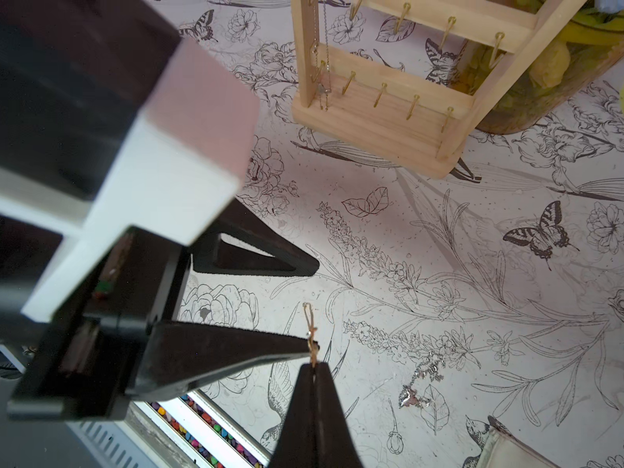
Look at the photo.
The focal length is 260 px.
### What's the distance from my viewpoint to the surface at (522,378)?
It's about 12.6 in away.

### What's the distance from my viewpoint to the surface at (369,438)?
It's about 12.6 in away.

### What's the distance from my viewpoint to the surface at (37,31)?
It's about 1.7 in away.

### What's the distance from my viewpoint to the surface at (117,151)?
It's about 2.0 in away.

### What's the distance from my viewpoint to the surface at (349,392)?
It's about 13.0 in away.

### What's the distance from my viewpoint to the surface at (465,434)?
It's about 12.3 in away.

